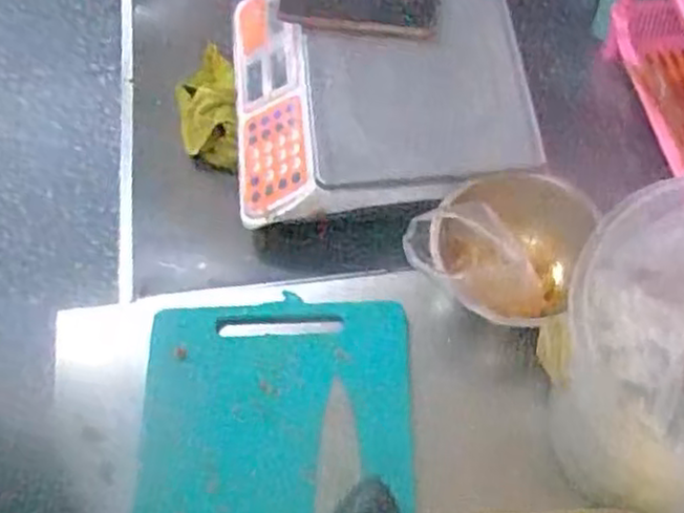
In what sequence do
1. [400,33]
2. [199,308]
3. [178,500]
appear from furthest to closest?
[400,33], [199,308], [178,500]

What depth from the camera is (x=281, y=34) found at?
35.50 inches

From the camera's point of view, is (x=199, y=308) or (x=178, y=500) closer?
(x=178, y=500)

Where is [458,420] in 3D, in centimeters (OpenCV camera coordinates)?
(12.1, 16.9, 77.1)

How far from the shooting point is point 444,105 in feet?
2.868

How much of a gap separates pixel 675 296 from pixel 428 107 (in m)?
0.388

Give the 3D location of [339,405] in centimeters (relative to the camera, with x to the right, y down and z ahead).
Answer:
(-0.2, 14.8, 75.7)

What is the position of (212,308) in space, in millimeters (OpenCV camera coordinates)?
(-129, 55, 797)

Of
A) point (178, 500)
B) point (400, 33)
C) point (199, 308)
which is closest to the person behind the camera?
point (178, 500)

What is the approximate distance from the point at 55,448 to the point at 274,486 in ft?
0.672

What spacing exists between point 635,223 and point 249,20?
577 millimetres

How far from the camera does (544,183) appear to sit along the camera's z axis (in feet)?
2.500

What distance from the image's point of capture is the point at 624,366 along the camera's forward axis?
0.584 meters

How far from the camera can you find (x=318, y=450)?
741mm

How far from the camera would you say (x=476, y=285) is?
2.388 ft

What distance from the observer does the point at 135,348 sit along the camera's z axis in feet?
2.581

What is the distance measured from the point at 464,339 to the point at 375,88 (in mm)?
302

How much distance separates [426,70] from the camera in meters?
0.874

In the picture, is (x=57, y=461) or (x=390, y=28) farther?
(x=390, y=28)

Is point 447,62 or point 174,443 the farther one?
point 447,62

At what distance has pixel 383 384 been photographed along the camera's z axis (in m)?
0.756

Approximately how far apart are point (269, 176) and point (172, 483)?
0.326 metres

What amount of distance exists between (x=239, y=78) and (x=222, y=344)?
1.097ft
